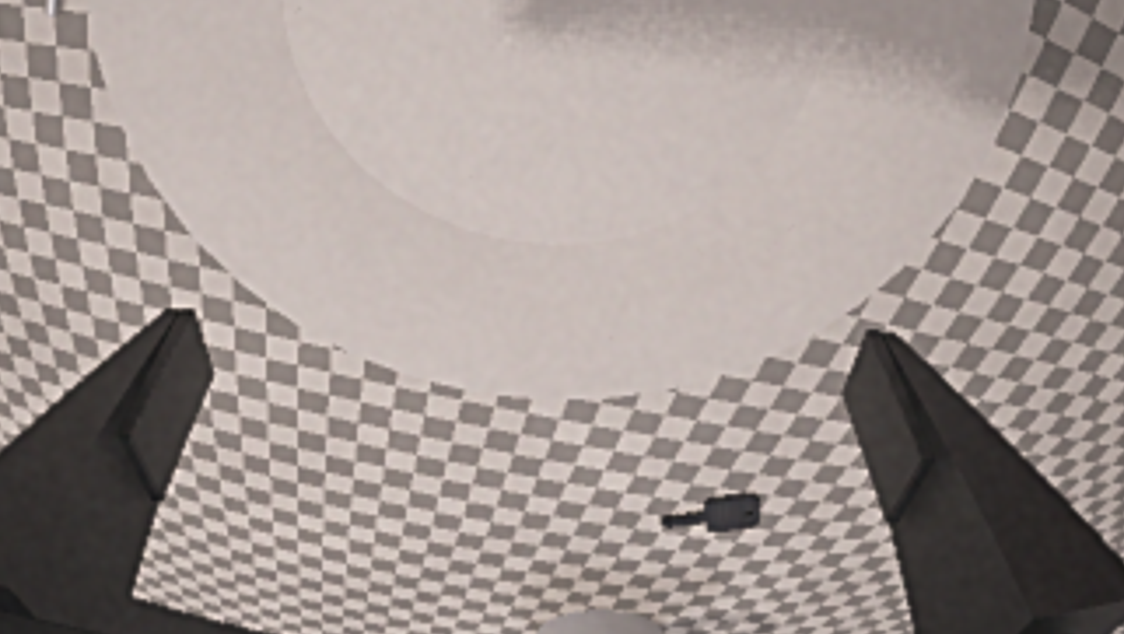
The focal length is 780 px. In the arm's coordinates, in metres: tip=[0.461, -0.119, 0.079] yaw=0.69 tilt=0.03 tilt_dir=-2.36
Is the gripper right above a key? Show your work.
Key: pixel (719, 513)
Spot straight below the gripper: (550, 79)
Gap right in the picture ~ 0.080 m
Gap up in the picture ~ -0.188 m
Picture right, in the arm's axes = (cos(yaw), sin(yaw)) = (cos(0.69), sin(0.69)) = (0.771, 0.637)
Picture up, in the arm's axes = (-sin(yaw), cos(yaw)) = (-0.637, 0.771)
Move = gap right * picture right + gap up * picture up = 0.080 * (0.771, 0.637) + (-0.188) * (-0.637, 0.771) = (0.181, -0.094) m
Target = tip + move = (0.461, -0.119) + (0.181, -0.094) = (0.642, -0.213) m
Distance to move = sqrt(0.181**2 + (-0.094)**2) = 0.204 m
Lined up (within 0.02 m)? 0.204 >= 0.02, so no
